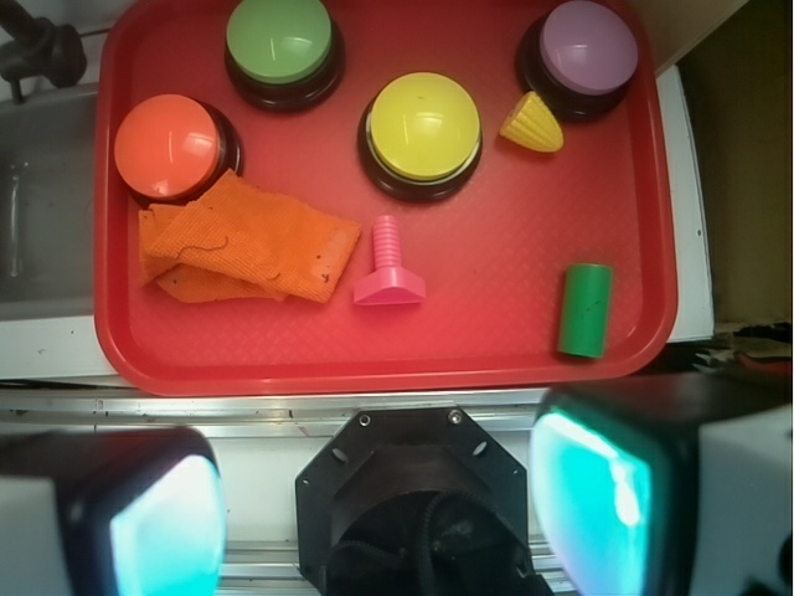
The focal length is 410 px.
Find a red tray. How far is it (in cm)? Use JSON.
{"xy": [496, 337], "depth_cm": 30.6}
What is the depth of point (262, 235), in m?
0.284
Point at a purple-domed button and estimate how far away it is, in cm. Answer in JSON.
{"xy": [579, 52], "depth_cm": 27.6}
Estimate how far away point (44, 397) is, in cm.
30.8
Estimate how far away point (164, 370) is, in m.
0.298
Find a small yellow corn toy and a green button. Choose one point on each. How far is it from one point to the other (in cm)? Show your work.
Small yellow corn toy: at (532, 124), depth: about 29.1 cm
Green button: at (282, 47), depth: about 27.9 cm
Offset in the image plane: about 18.7 cm
Depth offset = 29.1 - 27.9 = 1.2 cm
Total distance = sqrt(offset in the image plane^2 + depth offset^2) = sqrt(18.7^2 + 1.2^2) = 18.7 cm
